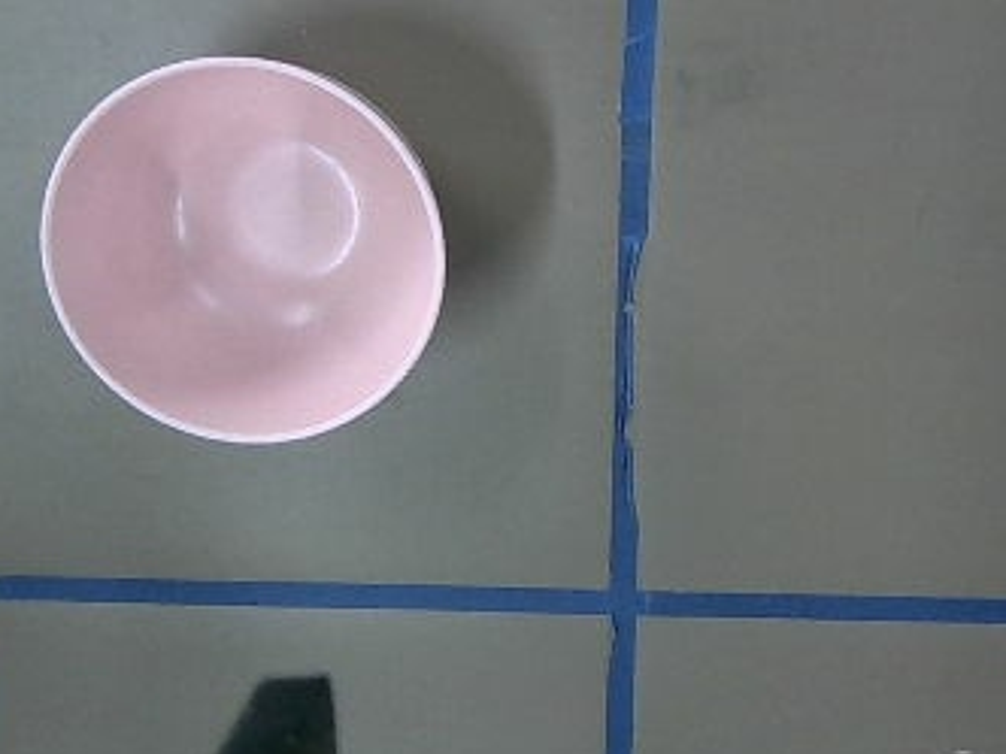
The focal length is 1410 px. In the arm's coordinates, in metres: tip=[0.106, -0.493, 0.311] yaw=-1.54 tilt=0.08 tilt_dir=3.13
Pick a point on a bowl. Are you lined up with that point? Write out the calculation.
Bowl: pixel (237, 219)
Going straight down, the gripper lands at: (697, 202)
Offset right in the image ≈ -0.151 m
Offset up in the image ≈ -0.001 m
Image right, in the arm's axes = (cos(yaw), sin(yaw)) = (cos(-1.54), sin(-1.54)) = (0.031, -1.000)
Image up, in the arm's axes = (-sin(yaw), cos(yaw)) = (1.000, 0.031)
Move = offset right * image right + offset up * image up = -0.151 * (0.031, -1.000) + (-0.001) * (1.000, 0.031) = (-0.006, 0.151) m
New position = tip + move = (0.106, -0.493) + (-0.006, 0.151) = (0.100, -0.342) m
Length of the move = sqrt((-0.006)^2 + 0.151^2) = 0.151 m
Lined up (within 0.02 m)? 0.151 >= 0.02, so no
